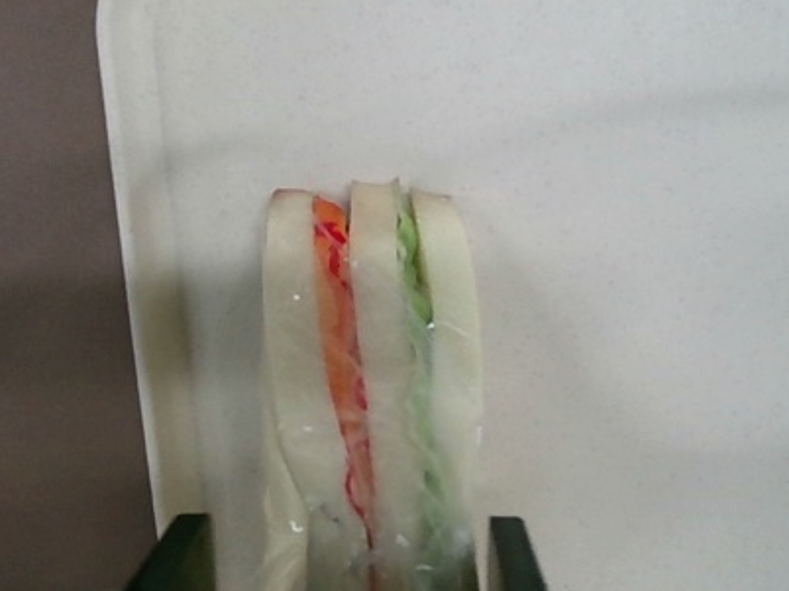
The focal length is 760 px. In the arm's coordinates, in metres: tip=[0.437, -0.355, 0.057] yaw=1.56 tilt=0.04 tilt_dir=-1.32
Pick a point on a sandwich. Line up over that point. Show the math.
Sandwich: pixel (366, 472)
Going straight down, the gripper lands at: (353, 548)
Gap right in the image ≈ 0.004 m
Gap up in the image ≈ 0.016 m
Image right, in the arm's axes = (cos(yaw), sin(yaw)) = (cos(1.56), sin(1.56)) = (0.011, 1.000)
Image up, in the arm's axes = (-sin(yaw), cos(yaw)) = (-1.000, 0.011)
Move = gap right × image right + gap up × image up = 0.004 × (0.011, 1.000) + 0.016 × (-1.000, 0.011) = (-0.016, 0.004) m
New position = tip + move = (0.437, -0.355) + (-0.016, 0.004) = (0.421, -0.351) m
Length of the move = √((-0.016)² + 0.004²) = 0.016 m
Lined up already (within 0.02 m)? 0.016 < 0.02, so yes
